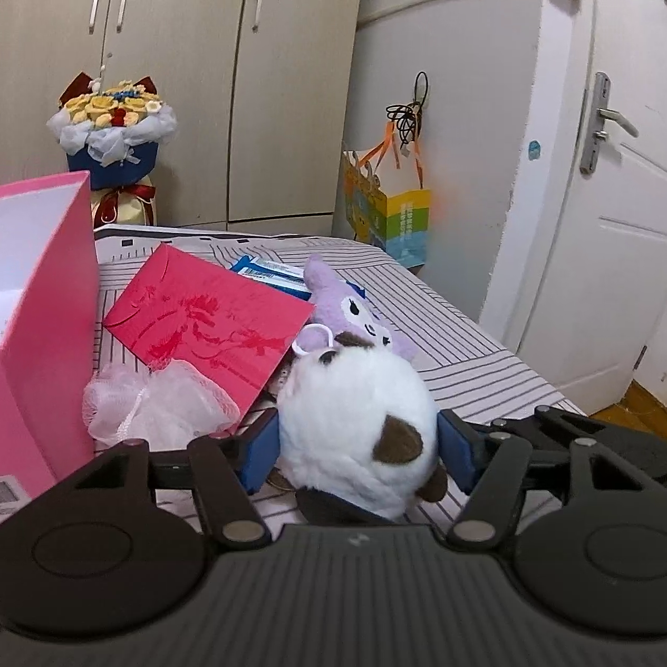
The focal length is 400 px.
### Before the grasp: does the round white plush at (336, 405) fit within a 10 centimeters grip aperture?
Yes.

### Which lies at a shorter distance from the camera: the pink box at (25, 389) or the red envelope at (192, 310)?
The pink box.

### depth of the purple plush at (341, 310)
249 millimeters.

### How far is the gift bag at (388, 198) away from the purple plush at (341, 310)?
550 millimeters.

